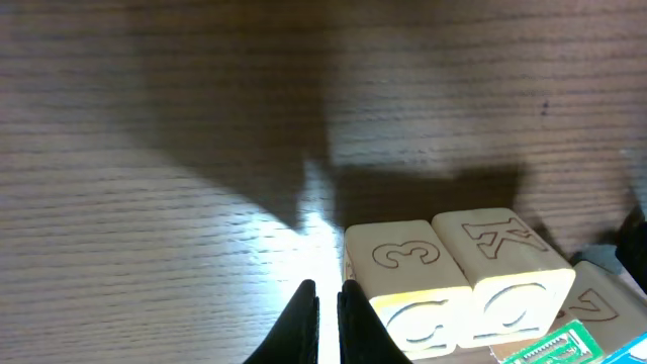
Between pixel (16,29) and pixel (626,179), the more distant from the lens is pixel (626,179).
Between pixel (65,88) and pixel (379,178), the more distant from the lens is pixel (379,178).
From the lens, pixel (135,207) is about 9.5 cm away.
Measured from the camera, pixel (122,70) is 7.7 cm away.
The camera sees pixel (586,58) at a depth of 9.1 cm.
